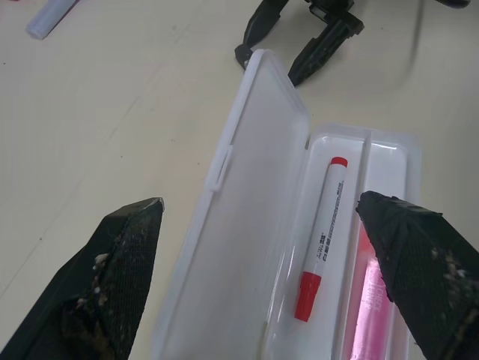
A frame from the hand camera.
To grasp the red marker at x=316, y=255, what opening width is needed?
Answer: 0.5 inches.
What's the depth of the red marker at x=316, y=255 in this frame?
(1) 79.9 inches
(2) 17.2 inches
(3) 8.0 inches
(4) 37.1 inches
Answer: 3
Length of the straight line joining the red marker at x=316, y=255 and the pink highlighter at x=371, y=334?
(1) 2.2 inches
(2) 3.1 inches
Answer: 1
